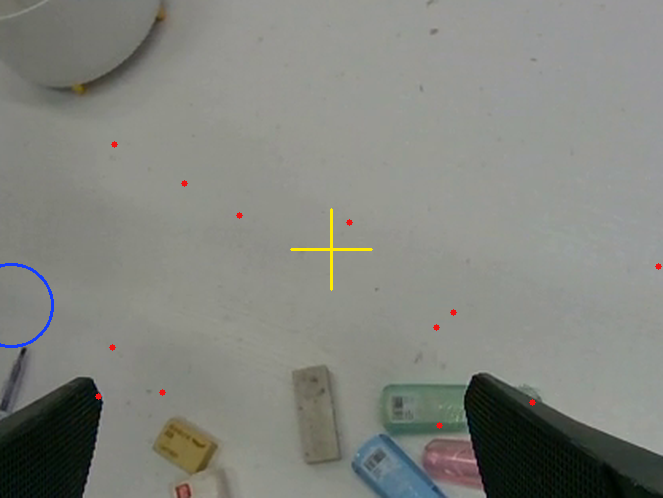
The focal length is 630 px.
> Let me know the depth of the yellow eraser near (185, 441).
0.356 metres
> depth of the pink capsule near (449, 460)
0.327 metres
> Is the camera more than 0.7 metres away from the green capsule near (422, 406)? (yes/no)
No
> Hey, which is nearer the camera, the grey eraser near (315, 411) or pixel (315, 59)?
The grey eraser near (315, 411)
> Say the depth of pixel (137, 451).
0.371 metres
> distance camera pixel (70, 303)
0.424 metres
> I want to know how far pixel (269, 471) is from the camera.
0.351 metres
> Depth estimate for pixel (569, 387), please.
0.340 metres
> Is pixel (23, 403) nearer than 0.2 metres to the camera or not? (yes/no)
No
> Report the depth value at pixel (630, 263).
0.361 metres
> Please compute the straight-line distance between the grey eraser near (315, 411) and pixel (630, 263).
0.195 metres
